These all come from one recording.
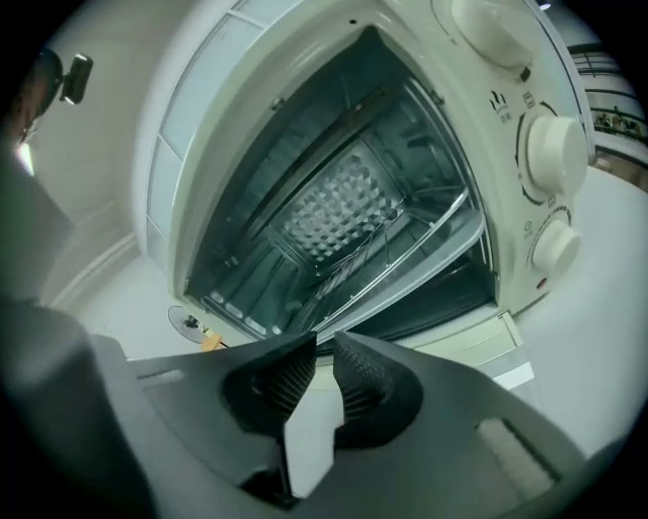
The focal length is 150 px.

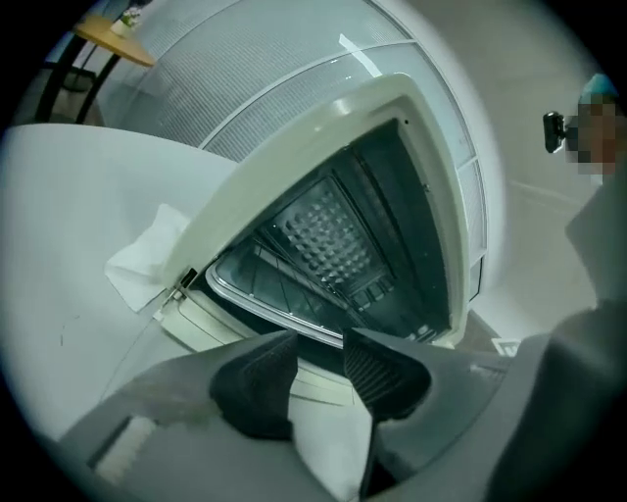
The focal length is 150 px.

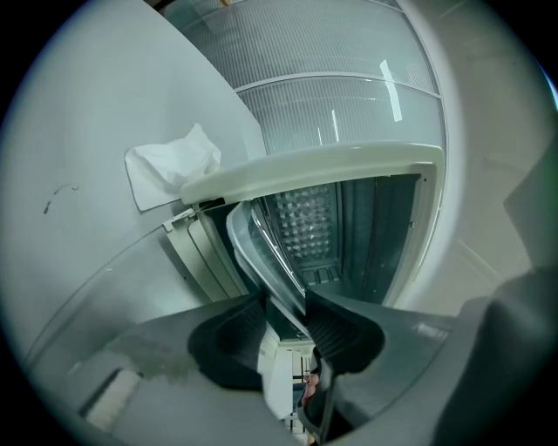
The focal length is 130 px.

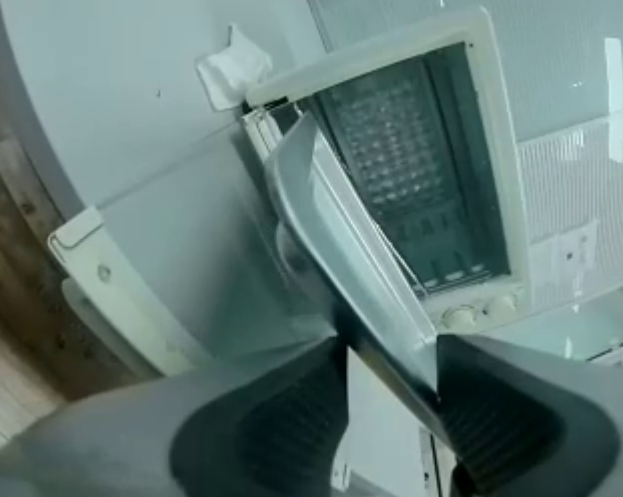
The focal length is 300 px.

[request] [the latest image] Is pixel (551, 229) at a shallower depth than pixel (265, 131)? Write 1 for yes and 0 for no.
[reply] 0
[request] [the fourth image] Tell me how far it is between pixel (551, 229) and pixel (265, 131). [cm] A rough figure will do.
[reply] 138
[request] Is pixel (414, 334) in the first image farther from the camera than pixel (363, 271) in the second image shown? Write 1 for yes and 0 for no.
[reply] 0
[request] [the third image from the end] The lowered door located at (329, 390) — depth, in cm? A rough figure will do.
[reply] 17
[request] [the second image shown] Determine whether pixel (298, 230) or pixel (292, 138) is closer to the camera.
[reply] pixel (292, 138)
